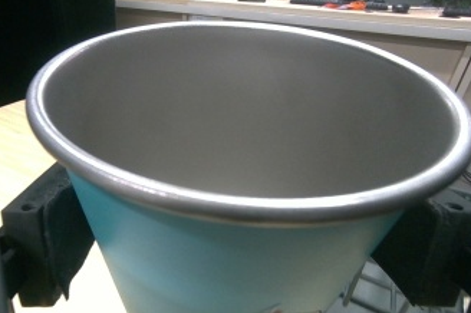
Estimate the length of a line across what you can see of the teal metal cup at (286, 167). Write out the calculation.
True size: about 5.9 cm
Opposite edges: (68, 167), (464, 167)
Size in pixels = 464 - 68 = 396 px
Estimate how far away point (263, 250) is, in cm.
4.4
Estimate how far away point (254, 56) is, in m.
0.10
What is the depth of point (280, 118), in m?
0.11
